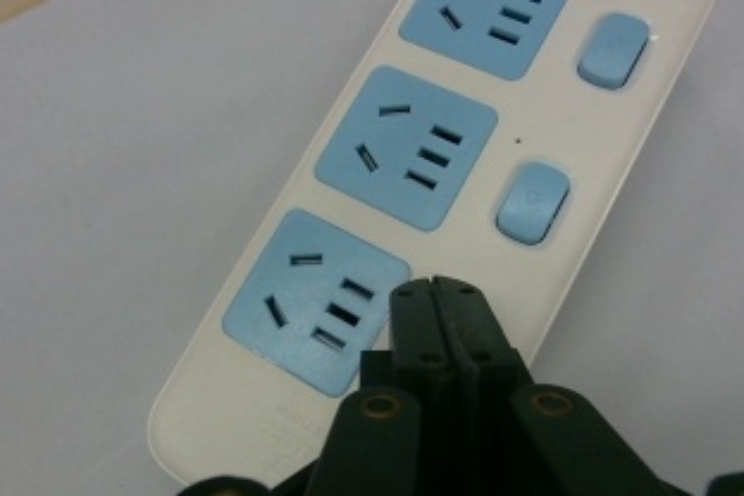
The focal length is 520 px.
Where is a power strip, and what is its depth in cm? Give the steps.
Location: (456, 182)
Opposite edges: (306, 154), (556, 308)
Span in the image = √((556 - 306)² + (308 - 154)²) = 294 px
True span ≈ 6.8 cm
Distance = focal length × true span / span in the image = 520 × 6.8 / 294 = 12.0 cm
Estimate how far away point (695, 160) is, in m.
0.14
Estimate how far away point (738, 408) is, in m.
0.13
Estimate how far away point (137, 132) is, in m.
0.17
